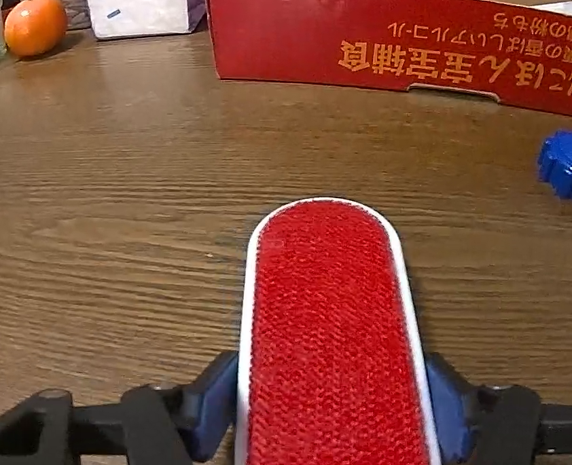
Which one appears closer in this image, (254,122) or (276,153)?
(276,153)

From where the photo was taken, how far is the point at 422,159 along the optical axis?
25.8 cm

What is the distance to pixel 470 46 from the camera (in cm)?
27.9

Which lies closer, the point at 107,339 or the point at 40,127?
the point at 107,339

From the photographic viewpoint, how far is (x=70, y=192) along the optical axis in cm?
25.4

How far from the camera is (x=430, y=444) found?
0.371 feet

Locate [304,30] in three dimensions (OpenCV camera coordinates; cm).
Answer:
(1.0, -12.6, 30.0)

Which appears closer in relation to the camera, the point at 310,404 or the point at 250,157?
the point at 310,404

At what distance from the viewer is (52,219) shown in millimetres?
238

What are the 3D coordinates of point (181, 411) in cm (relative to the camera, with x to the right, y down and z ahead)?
(-2.2, 3.7, 10.0)

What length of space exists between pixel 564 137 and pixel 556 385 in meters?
0.148

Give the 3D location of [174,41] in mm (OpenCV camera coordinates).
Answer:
(-98, -162, 407)

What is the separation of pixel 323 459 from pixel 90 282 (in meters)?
0.135

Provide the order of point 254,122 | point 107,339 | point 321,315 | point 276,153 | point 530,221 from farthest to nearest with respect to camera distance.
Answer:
point 254,122 → point 276,153 → point 530,221 → point 107,339 → point 321,315

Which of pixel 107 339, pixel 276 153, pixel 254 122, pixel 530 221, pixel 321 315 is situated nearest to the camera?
pixel 321 315

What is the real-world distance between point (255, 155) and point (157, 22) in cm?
22.7

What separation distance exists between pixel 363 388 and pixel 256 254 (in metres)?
0.059

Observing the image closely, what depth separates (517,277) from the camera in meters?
0.192

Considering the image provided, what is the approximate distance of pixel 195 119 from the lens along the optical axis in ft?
0.985

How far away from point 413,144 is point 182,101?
152mm

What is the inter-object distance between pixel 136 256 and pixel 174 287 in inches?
1.09

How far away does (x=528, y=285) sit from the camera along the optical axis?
189mm

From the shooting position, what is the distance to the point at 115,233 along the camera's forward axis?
227 mm
